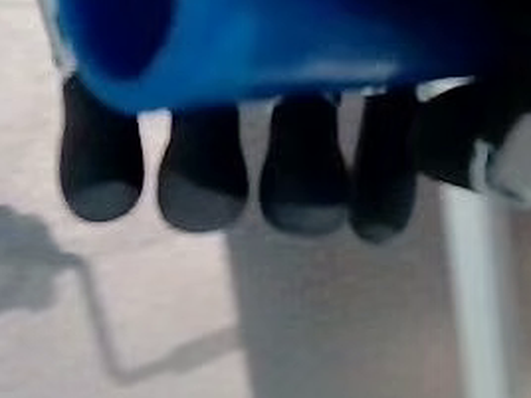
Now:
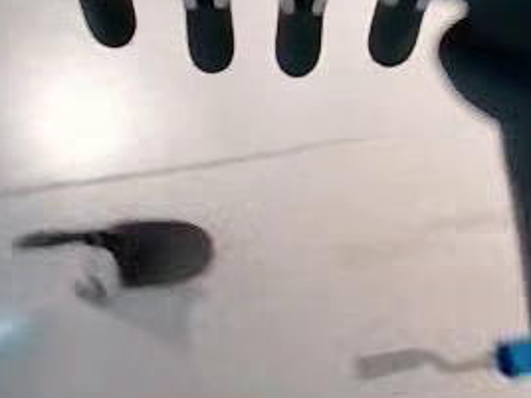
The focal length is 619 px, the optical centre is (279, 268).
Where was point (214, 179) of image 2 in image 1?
out of view
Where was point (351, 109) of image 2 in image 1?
out of view
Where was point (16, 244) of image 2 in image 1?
out of view
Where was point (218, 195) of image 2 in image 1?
out of view
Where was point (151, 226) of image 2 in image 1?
out of view
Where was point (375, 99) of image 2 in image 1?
out of view
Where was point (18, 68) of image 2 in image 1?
out of view
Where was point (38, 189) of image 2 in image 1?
out of view
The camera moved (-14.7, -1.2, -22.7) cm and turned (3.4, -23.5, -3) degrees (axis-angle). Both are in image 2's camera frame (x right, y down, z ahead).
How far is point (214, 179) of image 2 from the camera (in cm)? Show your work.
Same point in image 1: out of view, so can't triangulate
Depth: about 63.9 cm
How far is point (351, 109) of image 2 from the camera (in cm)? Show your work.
Same point in image 1: out of view, so can't triangulate
Depth: about 67.5 cm
